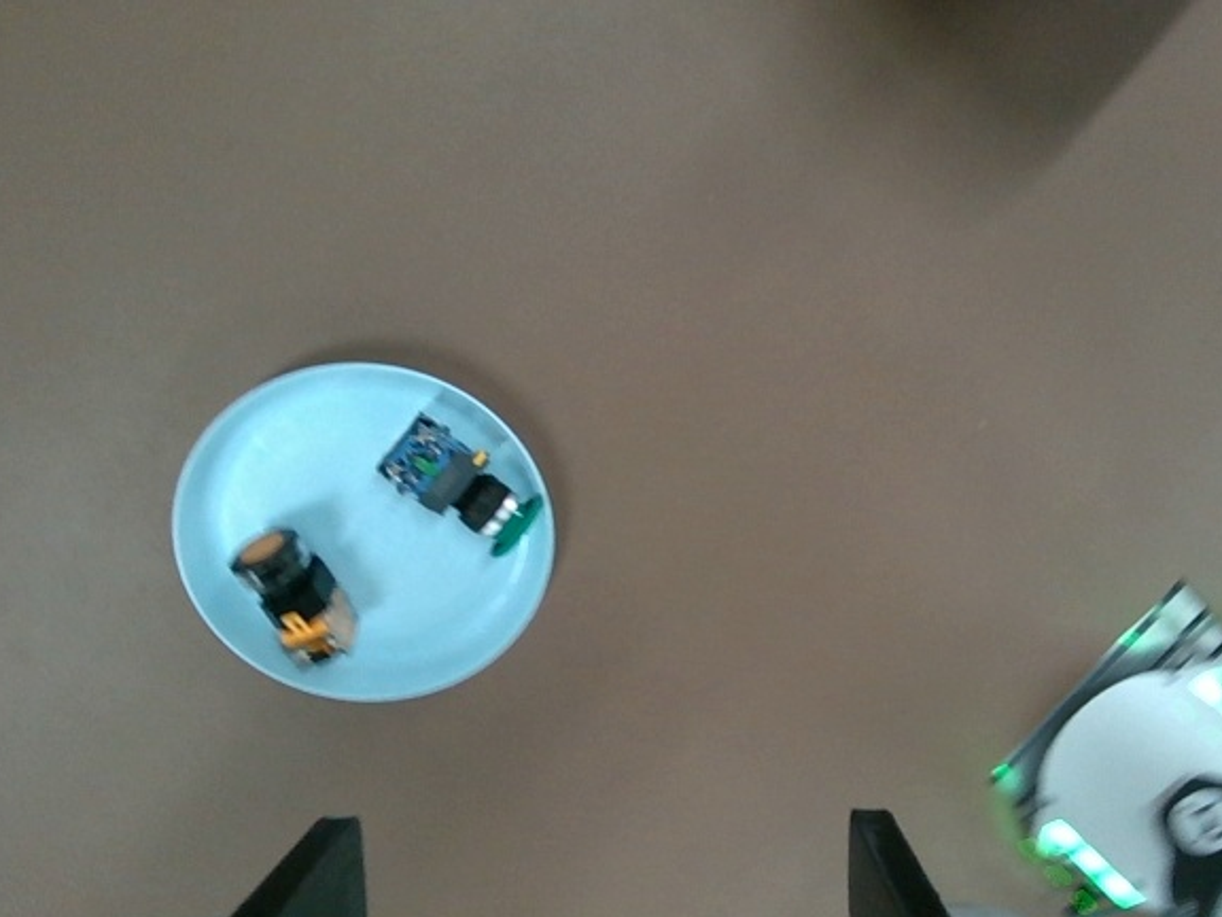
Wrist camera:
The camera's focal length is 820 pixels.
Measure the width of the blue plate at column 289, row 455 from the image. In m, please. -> approximately 0.19 m
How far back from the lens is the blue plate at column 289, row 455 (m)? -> approximately 0.41 m
